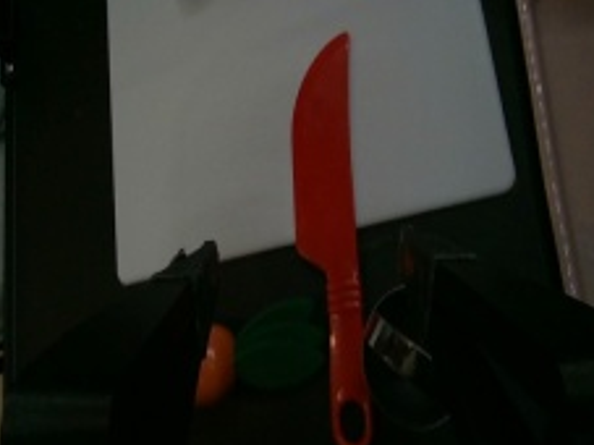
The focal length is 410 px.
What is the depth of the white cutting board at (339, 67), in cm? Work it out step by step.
Physical size ≈ 27.2 cm
Edge pixels: (110, 77), (489, 62)
Size in pixels = √((489 - 110)² + (77 - 62)²) = 379 px
Distance = focal length · physical size / size in pixels = 410 · 27.2 / 379 = 29.4 cm
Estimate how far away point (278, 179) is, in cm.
27.4
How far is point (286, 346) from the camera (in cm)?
25.2
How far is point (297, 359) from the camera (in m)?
0.251
